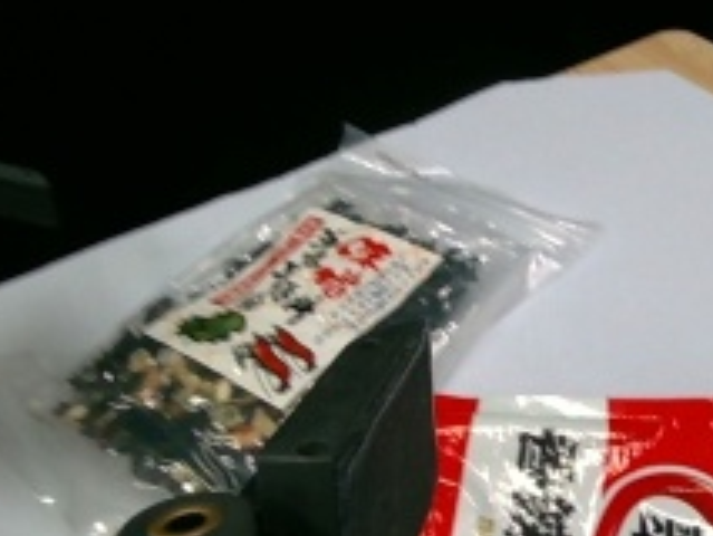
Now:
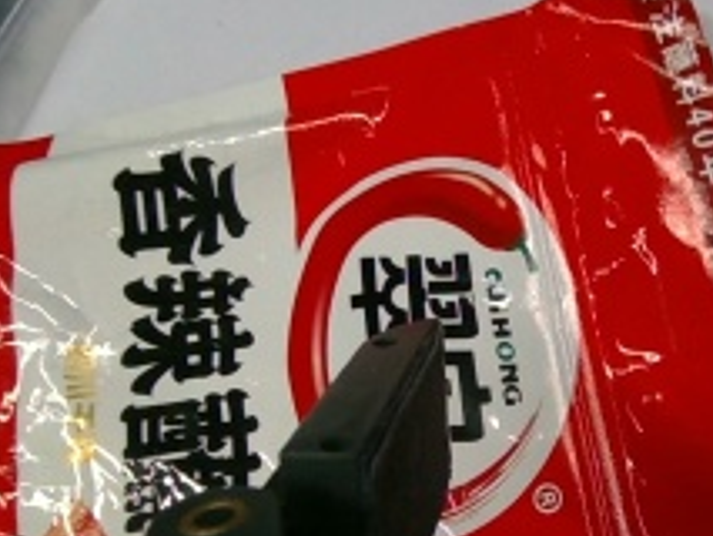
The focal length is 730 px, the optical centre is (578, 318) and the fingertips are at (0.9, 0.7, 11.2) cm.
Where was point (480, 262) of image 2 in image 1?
[706, 533]
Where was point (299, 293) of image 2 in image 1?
[602, 522]
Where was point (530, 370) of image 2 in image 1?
out of view
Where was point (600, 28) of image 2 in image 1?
out of view
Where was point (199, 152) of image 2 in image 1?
[562, 431]
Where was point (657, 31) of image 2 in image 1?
out of view
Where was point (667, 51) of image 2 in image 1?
out of view
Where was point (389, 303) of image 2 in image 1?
out of view
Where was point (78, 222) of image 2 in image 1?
[493, 452]
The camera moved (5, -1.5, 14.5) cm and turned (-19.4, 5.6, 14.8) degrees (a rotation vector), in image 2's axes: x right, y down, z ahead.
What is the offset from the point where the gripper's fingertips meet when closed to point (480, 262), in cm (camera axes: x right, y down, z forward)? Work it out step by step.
Same point in image 1: (706, 533)
Lens distortion: small
Corrected for the turn = (706, 533) rotated by (19.4, -5.6, -14.8) degrees = (648, 253)
Shift in x = 648 − 480 = 168 px
Pixels from centre = 648 − 578 = 70 px
Depth = (focal length × move right − pixels from centre × move ahead) ÷ shift = (730 × 5 − 70 × 14.5) ÷ 168 = (3650 − 1015) ÷ 168 = 2635 ÷ 168 = 15.7 cm
Right of the camera = (x − centre x) × depth ÷ focal length = (480 − 578) × 15.7 ÷ 730 = -2.1 cm
Down from the camera = (y − centre y) × depth ÷ focal length = (262 − 318) × 15.7 ÷ 730 = -1.2 cm
From the fingertips = (right, down, depth) − fingertips = (-2.1, -1.2, 15.7) − (0.9, 0.7, 11.2) = (-3.0, -1.9, 4.5) cm
Between the fingers? no
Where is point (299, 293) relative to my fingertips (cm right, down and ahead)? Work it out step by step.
Same point in image 1: (602, 522)
Lens distortion: small
Corrected for the turn = (602, 522) rotated by (19.4, -5.6, -14.8) degrees = (549, 269)
Shift in x = 549 − 299 = 250 px
Pixels from centre = 549 − 578 = -29 px
Depth = (focal length × move right − pixels from centre × move ahead) ÷ shift = (730 × 5 − (-29) × 14.5) ÷ 250 = (3650 − (-420.5)) ÷ 250 = 4070.5 ÷ 250 = 16.3 cm
Right of the camera = (x − centre x) × depth ÷ focal length = (299 − 578) × 16.3 ÷ 730 = -6.2 cm
Down from the camera = (y − centre y) × depth ÷ focal length = (293 − 318) × 16.3 ÷ 730 = -0.6 cm
From the fingertips = (right, down, depth) − fingertips = (-6.2, -0.6, 16.3) − (0.9, 0.7, 11.2) = (-7.1, -1.3, 5.1) cm
Between the fingers? no
